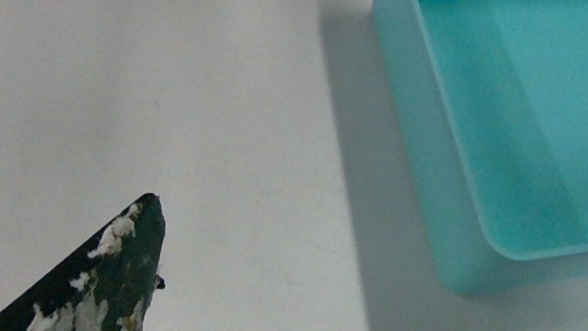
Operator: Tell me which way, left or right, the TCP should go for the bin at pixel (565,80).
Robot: right
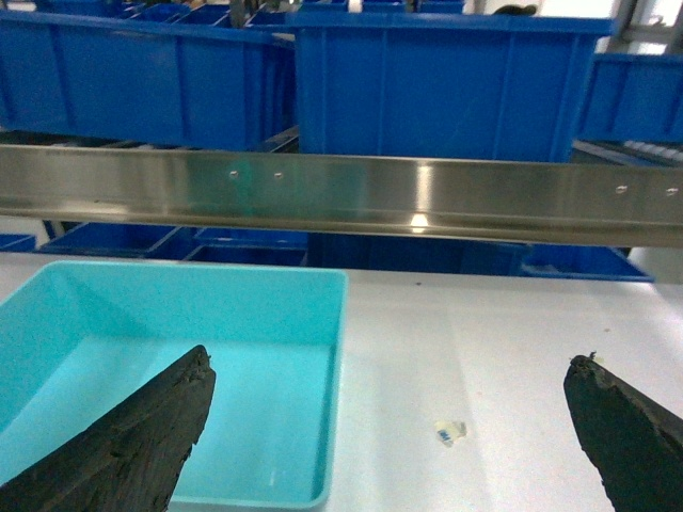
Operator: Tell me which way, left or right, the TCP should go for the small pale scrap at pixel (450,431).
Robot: right
